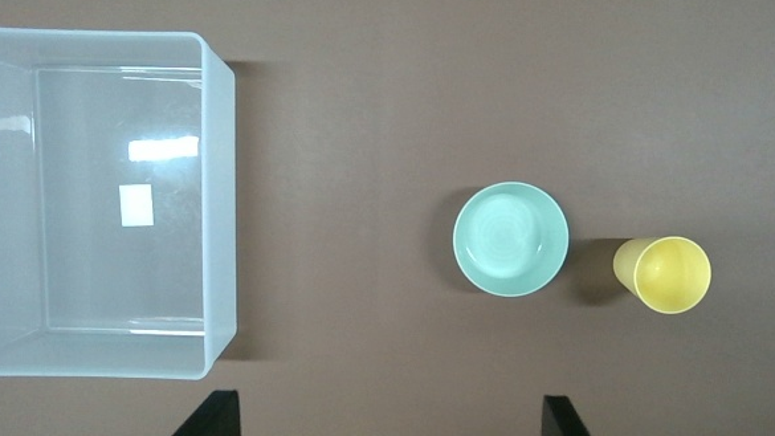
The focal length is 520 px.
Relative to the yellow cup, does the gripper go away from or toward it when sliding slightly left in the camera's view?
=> Away from.
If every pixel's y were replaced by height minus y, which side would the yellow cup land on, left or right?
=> Right.
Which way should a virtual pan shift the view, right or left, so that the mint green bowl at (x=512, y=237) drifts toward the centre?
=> Right.
